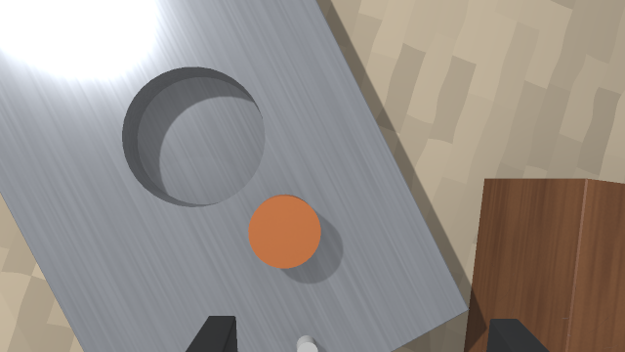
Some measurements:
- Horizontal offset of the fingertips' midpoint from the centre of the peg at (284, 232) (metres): 0.03 m
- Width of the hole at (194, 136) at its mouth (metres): 0.05 m
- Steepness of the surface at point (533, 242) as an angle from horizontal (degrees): 90 degrees
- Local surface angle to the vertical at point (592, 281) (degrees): 90 degrees
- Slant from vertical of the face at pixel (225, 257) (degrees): 90 degrees
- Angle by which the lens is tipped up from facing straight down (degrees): 4 degrees
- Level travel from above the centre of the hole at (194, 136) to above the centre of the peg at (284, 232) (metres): 0.05 m
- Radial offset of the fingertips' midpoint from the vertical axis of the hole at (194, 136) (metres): 0.07 m
